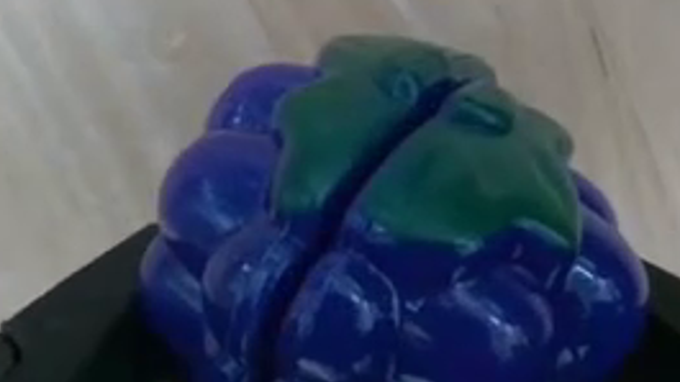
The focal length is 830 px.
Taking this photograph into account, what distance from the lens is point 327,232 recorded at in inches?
2.96

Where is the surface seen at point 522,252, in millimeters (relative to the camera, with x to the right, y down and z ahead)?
(16, 5, 73)

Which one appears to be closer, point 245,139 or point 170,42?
point 245,139

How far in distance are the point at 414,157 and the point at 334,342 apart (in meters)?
0.018

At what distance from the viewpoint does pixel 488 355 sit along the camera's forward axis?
0.071m

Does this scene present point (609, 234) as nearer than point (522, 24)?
Yes

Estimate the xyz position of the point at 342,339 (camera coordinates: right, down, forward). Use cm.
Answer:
(0.0, 1.2, 7.1)

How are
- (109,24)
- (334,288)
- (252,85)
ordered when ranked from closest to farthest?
1. (334,288)
2. (252,85)
3. (109,24)

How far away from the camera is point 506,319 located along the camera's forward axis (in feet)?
0.233

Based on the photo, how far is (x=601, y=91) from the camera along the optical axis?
13.0 cm

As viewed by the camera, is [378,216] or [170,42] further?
[170,42]

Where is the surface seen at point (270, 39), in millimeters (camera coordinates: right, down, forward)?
(-11, -23, 126)

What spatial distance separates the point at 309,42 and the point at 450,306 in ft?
0.213

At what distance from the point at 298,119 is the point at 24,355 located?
3.3cm

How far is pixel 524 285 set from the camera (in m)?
0.073

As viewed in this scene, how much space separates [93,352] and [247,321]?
1.3 cm

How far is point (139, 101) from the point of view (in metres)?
0.128

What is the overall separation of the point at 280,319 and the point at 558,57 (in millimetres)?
73

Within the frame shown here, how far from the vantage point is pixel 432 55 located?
0.286ft

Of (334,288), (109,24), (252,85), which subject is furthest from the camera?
(109,24)

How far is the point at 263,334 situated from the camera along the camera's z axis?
2.93 inches

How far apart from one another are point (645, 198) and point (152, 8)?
83mm

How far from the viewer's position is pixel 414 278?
0.072 metres
